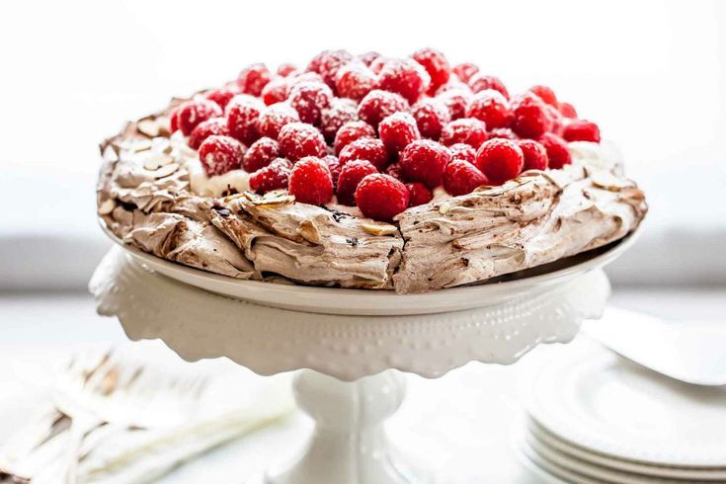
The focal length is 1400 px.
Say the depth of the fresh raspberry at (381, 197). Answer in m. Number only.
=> 0.601
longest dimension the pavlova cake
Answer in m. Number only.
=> 0.247
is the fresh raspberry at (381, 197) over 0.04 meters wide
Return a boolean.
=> False
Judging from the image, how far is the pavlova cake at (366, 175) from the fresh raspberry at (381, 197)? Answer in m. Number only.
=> 0.020
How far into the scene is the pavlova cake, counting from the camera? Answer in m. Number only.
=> 0.617
